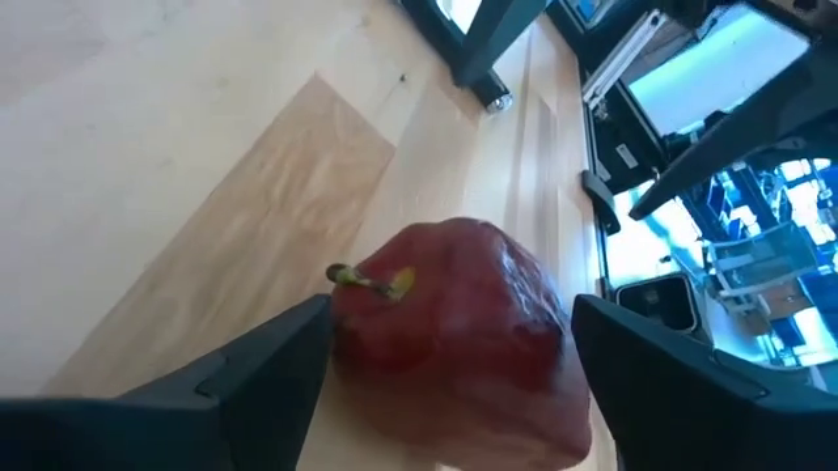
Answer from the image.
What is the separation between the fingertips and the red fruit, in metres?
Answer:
0.017 meters
